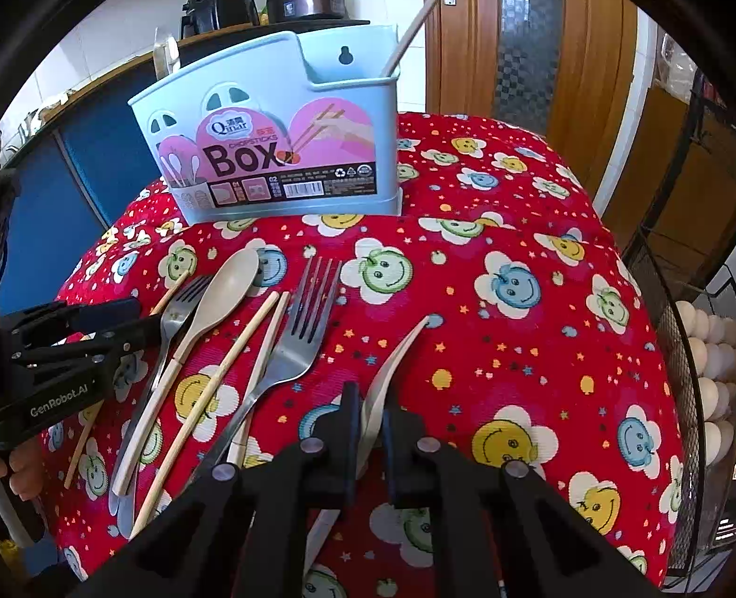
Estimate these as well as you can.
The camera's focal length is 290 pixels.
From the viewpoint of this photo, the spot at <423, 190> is 22.8 centimetres away.
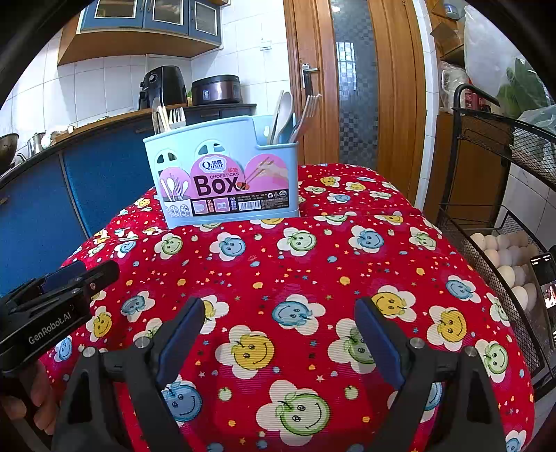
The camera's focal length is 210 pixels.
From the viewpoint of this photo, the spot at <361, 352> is 11.5 centimetres away.
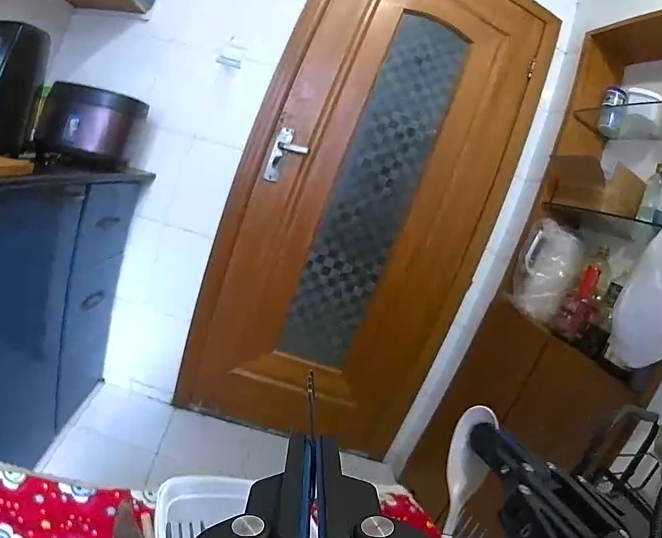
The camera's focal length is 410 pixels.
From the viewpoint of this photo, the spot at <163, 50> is 113.0 centimetres away.
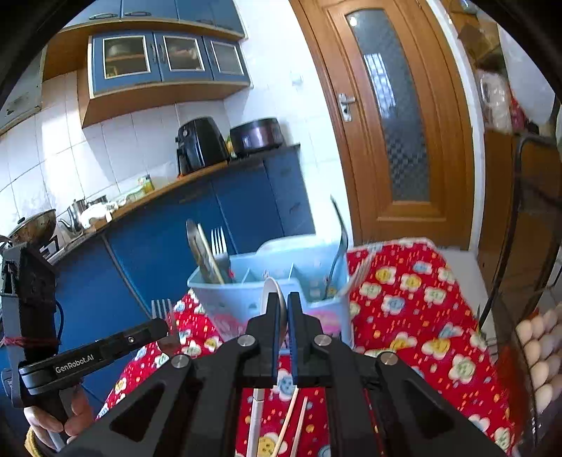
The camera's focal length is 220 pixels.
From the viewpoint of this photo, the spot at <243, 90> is 135.4 centimetres away.
